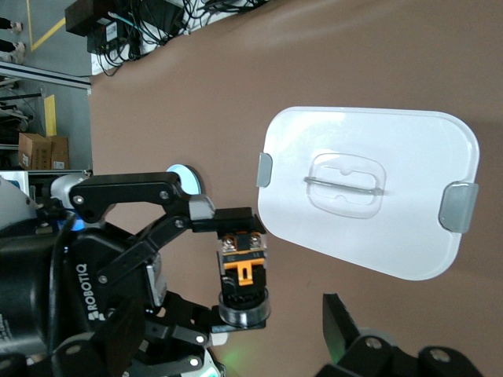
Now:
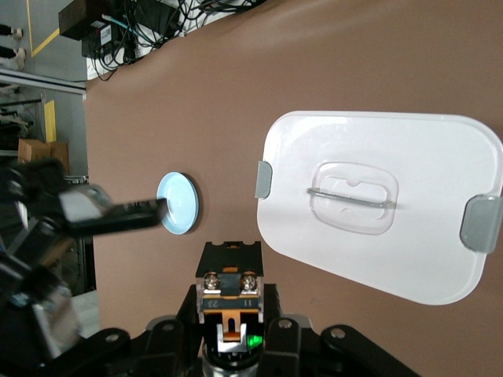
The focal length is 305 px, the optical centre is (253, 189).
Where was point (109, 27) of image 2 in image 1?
[115, 24]
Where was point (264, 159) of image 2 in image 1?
[265, 151]
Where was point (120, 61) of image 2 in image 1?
[125, 57]
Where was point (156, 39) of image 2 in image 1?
[160, 37]
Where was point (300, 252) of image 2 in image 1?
[297, 236]
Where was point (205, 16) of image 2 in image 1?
[209, 15]
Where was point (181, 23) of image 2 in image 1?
[185, 21]
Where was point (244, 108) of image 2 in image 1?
[246, 104]
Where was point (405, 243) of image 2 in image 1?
[391, 225]
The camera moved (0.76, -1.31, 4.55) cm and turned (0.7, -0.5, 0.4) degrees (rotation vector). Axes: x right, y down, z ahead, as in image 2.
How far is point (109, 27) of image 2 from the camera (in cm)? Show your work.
In image 1: (115, 24)
Lens distortion: small
Corrected for the turn = (115, 24) rotated by (-0.7, 0.5, -0.4) degrees = (118, 30)
Parallax in x = 118 - 109 = 9 px, too small to triangulate
Depth by eye ≈ 98.5 cm
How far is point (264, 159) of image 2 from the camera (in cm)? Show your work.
In image 1: (265, 151)
Lens distortion: small
Corrected for the turn = (265, 151) rotated by (-0.7, 0.5, -0.4) degrees = (267, 155)
Parallax in y = 155 - 159 = -4 px, too small to triangulate
Depth by eye ≈ 51.4 cm
